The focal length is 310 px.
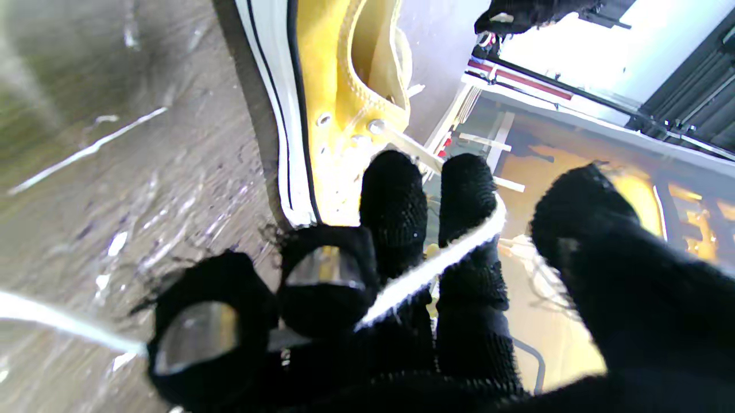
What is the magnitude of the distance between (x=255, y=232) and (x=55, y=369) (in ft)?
0.405

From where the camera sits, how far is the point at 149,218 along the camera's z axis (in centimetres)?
13.7

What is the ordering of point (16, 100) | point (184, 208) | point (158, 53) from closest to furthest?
point (16, 100) → point (158, 53) → point (184, 208)

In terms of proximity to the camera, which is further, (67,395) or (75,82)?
(67,395)

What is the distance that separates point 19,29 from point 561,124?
3.291 ft

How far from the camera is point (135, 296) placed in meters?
0.148

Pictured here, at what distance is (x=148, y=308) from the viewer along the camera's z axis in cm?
16.0

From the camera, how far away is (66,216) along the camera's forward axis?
10.5cm

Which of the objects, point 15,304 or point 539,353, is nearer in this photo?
point 15,304

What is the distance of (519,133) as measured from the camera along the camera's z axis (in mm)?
815

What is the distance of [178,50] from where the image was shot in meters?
0.118

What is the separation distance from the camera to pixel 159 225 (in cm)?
14.5

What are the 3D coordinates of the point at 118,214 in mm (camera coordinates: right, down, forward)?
(-97, 1, 122)

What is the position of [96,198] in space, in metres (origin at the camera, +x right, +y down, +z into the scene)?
(-0.097, -0.005, 0.112)

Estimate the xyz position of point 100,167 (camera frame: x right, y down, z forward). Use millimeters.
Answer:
(-93, -15, 109)

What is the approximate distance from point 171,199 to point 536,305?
598mm

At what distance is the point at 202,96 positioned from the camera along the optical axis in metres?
0.138

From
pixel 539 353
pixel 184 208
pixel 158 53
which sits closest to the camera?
pixel 158 53

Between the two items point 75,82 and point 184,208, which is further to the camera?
point 184,208

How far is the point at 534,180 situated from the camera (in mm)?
720

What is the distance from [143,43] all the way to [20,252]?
7.8 centimetres

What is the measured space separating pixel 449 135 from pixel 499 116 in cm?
17.1
